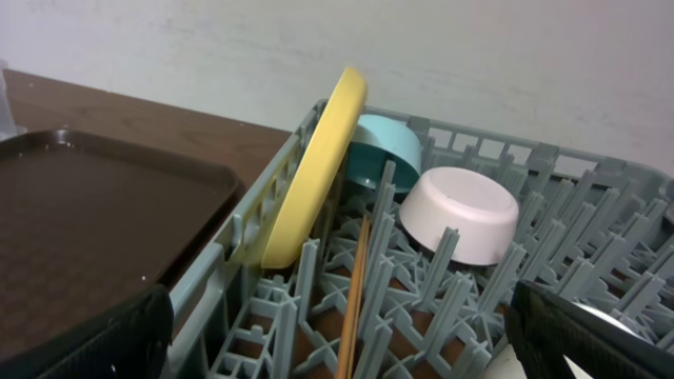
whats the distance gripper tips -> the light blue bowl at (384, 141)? 27.7 centimetres
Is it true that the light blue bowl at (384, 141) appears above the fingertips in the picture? yes
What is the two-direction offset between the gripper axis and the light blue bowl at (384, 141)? right by 5.1 centimetres, then down by 3.2 centimetres
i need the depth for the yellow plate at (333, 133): 23.1 centimetres
